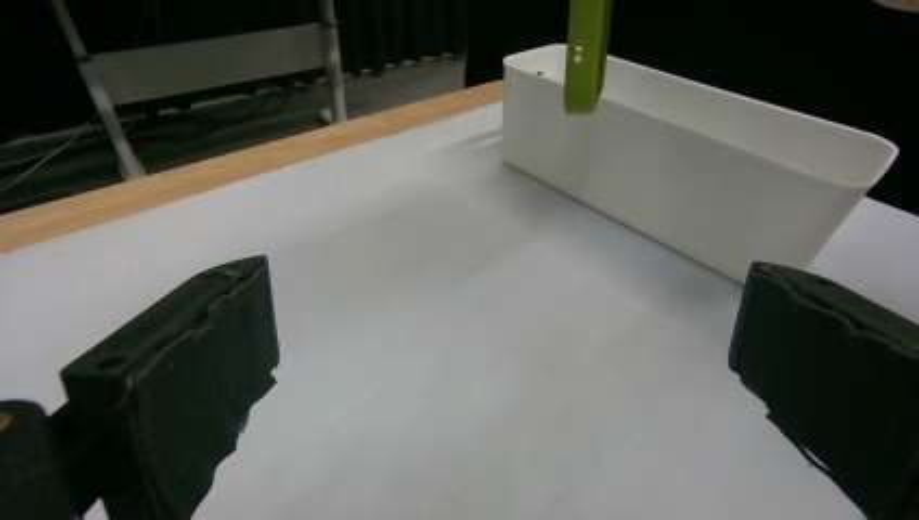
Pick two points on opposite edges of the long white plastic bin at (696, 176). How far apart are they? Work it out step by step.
Real size ≈ 27.5 cm
Edges: (505, 56), (840, 225)
Apparent size = √((840 − 505)² + (225 − 56)²) = 375 px
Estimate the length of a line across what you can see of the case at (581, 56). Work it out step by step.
Real size ≈ 1.7 cm
Edges: (566, 55), (605, 58)
Apparent size = √((605 − 566)² + (58 − 55)²) = 39 px
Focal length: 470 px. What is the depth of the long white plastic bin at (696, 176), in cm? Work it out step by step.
Depth = focal length × real size / apparent size = 470 × 27.5 / 375 = 34.5 cm
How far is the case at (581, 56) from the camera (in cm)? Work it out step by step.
Depth = focal length × real size / apparent size = 470 × 1.7 / 39 = 20.5 cm
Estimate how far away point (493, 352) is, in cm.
27.8
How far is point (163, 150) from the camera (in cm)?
170.7
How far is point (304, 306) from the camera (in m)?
0.299
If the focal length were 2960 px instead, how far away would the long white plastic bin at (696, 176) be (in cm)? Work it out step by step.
Depth = focal length × real size / apparent size = 2960 × 27.5 / 375 = 217.1 cm
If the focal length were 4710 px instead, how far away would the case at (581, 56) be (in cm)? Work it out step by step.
Depth = focal length × real size / apparent size = 4710 × 1.7 / 39 = 205.3 cm
